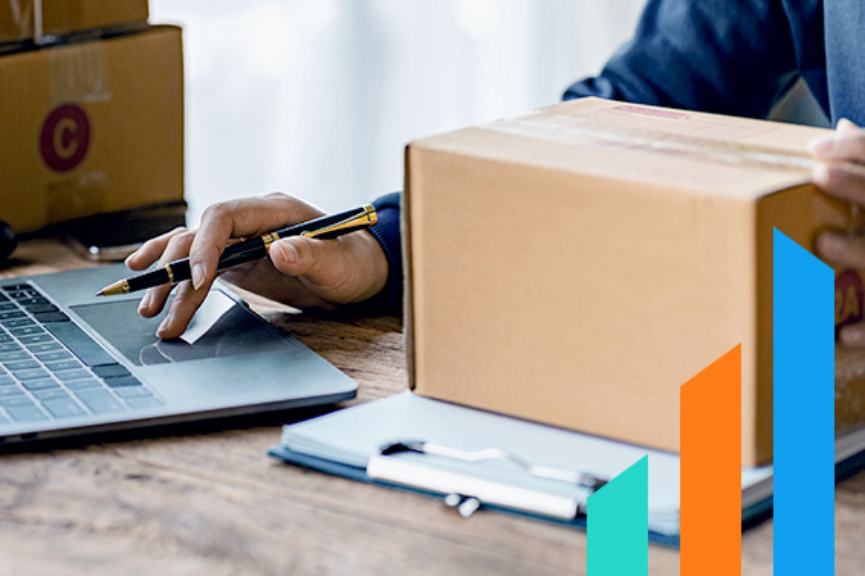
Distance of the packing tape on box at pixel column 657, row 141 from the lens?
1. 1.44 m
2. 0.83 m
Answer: 2
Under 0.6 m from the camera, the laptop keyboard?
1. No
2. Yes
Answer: 1
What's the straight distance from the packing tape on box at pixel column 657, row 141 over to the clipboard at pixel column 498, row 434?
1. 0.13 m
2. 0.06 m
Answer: 1
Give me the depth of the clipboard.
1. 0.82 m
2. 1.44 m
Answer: 1
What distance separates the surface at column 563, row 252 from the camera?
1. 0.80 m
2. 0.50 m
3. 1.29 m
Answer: 1
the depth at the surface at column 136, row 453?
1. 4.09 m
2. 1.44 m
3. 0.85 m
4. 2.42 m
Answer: 3
